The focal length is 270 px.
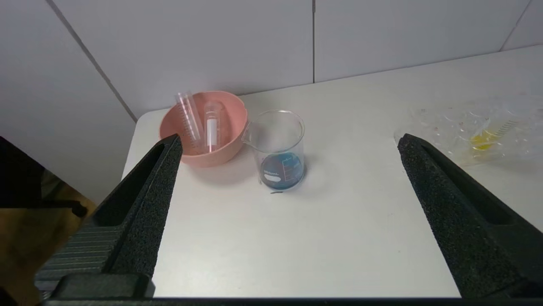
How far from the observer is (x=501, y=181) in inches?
15.75

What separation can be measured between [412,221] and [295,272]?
0.179 metres

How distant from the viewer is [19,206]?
3.139ft

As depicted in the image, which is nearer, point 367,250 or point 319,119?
point 367,250

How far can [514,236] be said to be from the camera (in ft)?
0.225

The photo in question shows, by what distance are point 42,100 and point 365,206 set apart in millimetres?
678

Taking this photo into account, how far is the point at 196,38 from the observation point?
48.1cm

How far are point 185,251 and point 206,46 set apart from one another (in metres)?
0.349

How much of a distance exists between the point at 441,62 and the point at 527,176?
28.3cm

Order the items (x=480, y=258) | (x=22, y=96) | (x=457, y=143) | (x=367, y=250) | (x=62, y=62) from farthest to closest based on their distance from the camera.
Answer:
1. (x=22, y=96)
2. (x=62, y=62)
3. (x=457, y=143)
4. (x=367, y=250)
5. (x=480, y=258)

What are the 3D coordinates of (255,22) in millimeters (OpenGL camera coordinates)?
(-23, 221, -471)

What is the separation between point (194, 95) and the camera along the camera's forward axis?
493 millimetres

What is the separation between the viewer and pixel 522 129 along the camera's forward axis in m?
0.402

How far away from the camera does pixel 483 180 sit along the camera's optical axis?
0.405m

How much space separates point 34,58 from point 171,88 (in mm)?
239

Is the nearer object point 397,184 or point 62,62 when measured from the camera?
point 397,184

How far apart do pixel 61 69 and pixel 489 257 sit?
65.0 cm

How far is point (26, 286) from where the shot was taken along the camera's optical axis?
1201mm

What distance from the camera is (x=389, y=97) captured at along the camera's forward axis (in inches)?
20.96

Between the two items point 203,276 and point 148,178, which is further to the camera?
point 203,276

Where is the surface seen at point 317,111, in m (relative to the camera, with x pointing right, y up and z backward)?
(0.096, 0.077, -0.537)

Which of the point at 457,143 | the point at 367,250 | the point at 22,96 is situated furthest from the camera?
the point at 22,96

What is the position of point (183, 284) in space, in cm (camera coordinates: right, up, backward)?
(-11.7, -18.3, -37.5)
